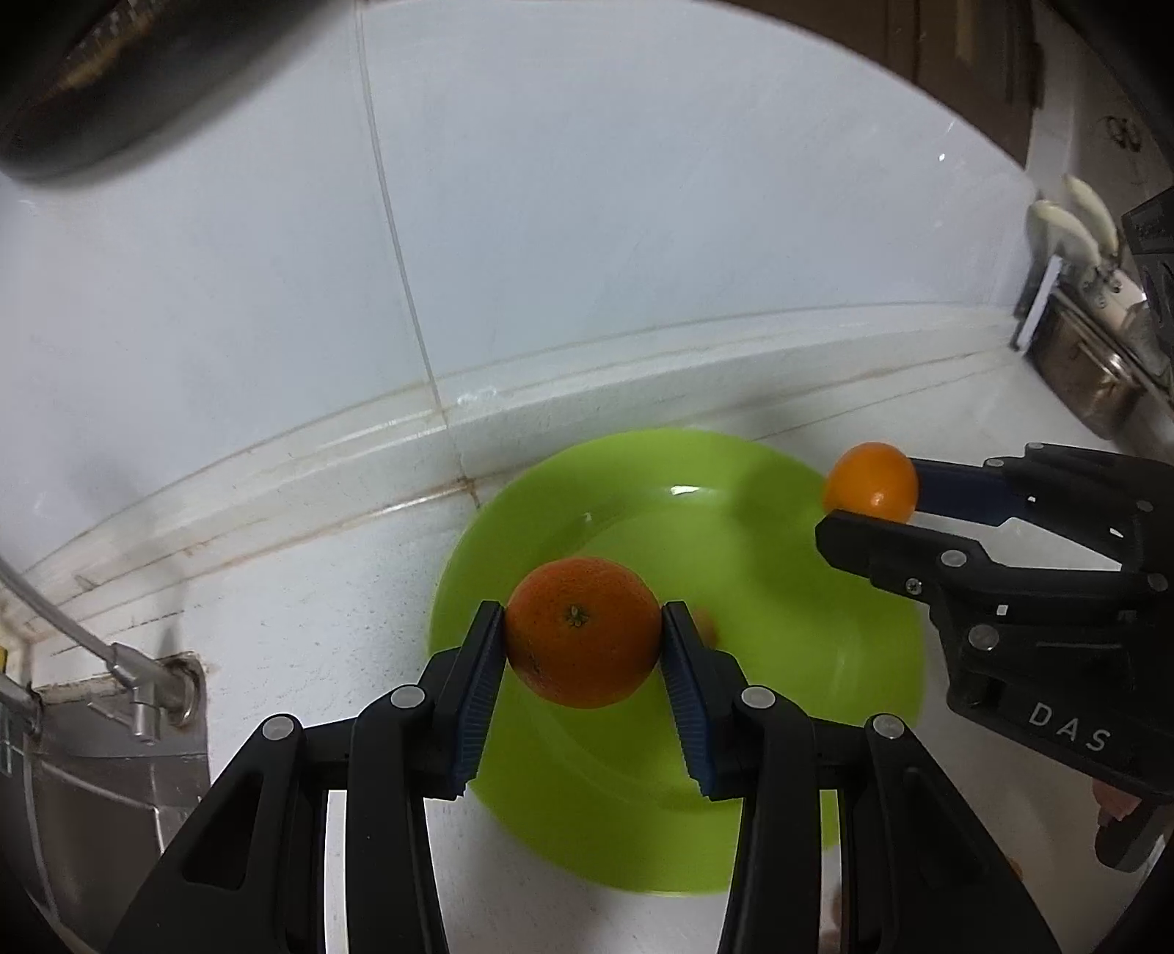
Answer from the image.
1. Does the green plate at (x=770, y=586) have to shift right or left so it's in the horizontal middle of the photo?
left
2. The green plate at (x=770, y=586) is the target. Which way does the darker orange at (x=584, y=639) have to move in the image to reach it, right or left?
right
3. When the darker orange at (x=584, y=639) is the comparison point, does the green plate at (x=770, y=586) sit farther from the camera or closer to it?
farther
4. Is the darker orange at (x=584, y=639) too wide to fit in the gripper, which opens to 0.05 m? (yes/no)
no
